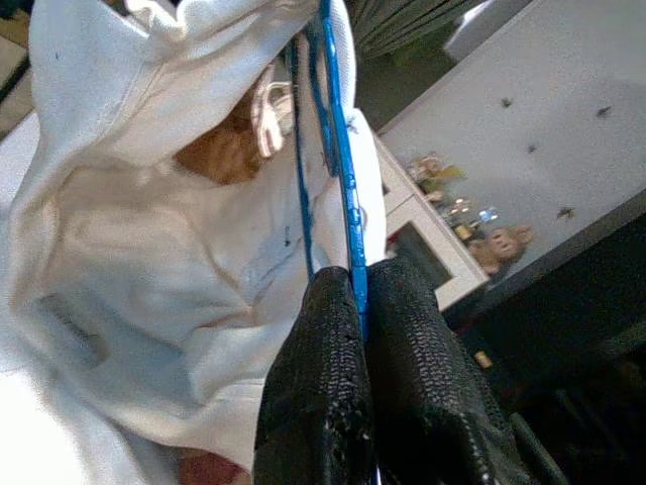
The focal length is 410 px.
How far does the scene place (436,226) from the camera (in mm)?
1259

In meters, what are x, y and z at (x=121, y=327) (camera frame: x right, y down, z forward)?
(-0.126, 0.057, 0.253)

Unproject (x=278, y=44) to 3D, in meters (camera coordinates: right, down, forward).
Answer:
(-0.017, -0.074, 0.156)

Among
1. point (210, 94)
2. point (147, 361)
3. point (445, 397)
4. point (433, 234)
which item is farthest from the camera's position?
point (433, 234)

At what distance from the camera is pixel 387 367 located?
0.066 metres

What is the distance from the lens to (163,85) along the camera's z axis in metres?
0.164

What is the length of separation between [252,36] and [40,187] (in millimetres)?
130

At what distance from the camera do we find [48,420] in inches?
7.40

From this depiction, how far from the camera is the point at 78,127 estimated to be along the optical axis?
17.4cm

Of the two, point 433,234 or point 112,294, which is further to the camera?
point 433,234

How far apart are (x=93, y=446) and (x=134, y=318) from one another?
79 mm

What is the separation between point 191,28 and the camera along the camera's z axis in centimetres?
14.5

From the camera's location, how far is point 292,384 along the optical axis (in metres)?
0.062

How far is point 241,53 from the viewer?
0.524 feet

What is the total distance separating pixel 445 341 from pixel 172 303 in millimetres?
230

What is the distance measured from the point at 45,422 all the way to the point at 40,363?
33 mm

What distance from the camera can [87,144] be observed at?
0.585ft

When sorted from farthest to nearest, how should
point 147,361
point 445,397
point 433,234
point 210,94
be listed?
point 433,234, point 147,361, point 210,94, point 445,397

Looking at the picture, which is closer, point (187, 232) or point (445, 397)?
point (445, 397)

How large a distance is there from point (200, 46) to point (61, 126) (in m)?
0.077

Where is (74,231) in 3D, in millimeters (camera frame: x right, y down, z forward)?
(-159, -3, 258)

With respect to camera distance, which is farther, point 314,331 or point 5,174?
point 5,174
